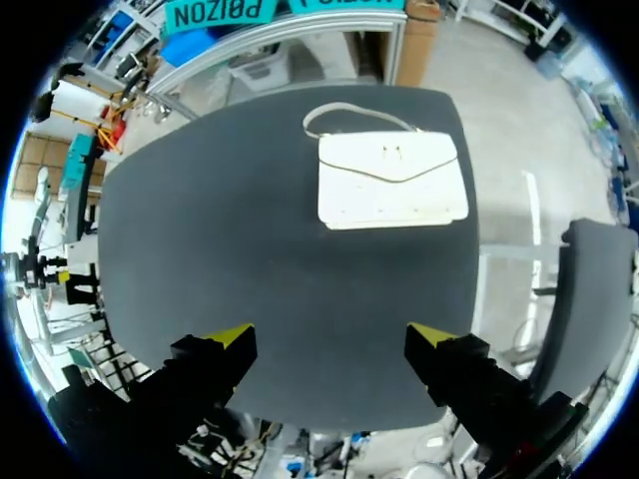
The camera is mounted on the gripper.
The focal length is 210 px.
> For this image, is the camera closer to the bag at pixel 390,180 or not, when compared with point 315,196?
yes
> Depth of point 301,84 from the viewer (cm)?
96.9 cm
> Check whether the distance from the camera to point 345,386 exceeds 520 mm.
no
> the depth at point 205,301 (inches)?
14.0 in
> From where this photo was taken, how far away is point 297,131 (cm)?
32.4 cm
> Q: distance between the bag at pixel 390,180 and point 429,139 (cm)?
8.9 cm
